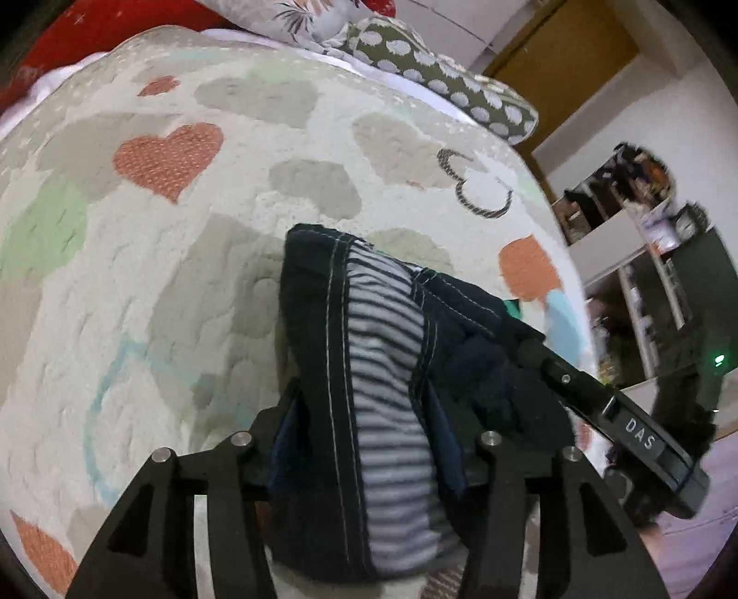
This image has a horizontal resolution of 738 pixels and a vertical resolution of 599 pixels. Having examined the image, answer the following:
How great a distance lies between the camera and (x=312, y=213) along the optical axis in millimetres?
175

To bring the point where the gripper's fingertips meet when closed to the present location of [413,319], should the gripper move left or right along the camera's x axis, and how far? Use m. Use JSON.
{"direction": "right", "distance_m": 0.020}

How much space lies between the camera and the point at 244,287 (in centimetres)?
13.8

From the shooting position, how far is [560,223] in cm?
171.0

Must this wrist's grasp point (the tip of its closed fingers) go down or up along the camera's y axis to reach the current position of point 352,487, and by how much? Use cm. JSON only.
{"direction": "down", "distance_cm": 1.9}

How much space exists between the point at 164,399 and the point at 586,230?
7.310 ft

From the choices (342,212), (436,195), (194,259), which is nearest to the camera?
(194,259)

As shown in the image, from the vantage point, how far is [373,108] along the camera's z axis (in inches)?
10.66

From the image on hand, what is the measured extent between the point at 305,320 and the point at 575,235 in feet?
7.141

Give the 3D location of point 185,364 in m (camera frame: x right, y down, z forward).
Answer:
(-0.084, 0.025, 0.111)

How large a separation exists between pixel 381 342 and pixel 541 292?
0.769 feet

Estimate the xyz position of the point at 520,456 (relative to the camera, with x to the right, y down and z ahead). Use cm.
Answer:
(4.4, 4.2, 6.4)

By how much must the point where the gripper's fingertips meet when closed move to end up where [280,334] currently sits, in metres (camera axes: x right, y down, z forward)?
(-0.042, -0.023, 0.007)

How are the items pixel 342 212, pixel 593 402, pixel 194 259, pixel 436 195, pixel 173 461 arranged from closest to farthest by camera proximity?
pixel 173 461, pixel 593 402, pixel 194 259, pixel 342 212, pixel 436 195

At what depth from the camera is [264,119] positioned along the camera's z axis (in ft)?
0.633

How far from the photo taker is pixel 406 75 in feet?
1.224

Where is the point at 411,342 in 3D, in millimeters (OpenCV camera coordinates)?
(18, 13, 110)

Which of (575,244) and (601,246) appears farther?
(575,244)

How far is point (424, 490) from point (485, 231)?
0.244 m

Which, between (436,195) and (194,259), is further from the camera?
(436,195)

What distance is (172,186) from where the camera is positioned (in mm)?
138

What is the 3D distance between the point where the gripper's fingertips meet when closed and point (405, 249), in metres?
0.106

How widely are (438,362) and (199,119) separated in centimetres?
25.3

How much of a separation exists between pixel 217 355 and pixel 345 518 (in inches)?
3.61

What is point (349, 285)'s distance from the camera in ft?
0.369

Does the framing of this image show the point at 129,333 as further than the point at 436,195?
No

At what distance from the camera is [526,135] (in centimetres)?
43.8
